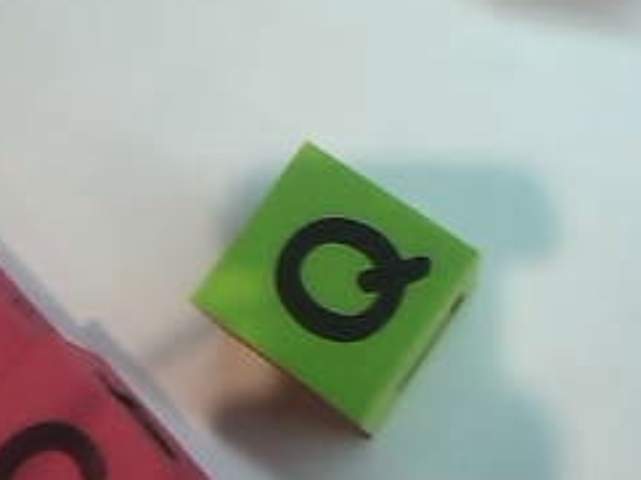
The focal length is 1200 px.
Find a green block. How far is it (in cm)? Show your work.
Location: (340, 282)
Endpoints: (251, 219), (430, 347)
Apparent span = sqrt((430 - 251)**2 + (347 - 219)**2) = 220 px
Physical span ~ 5.3 cm
Distance = focal length * physical span / apparent span = 1200 * 5.3 / 220 = 28.9 cm
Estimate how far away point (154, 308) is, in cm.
34.5
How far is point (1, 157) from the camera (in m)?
0.364
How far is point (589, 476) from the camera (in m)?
0.316
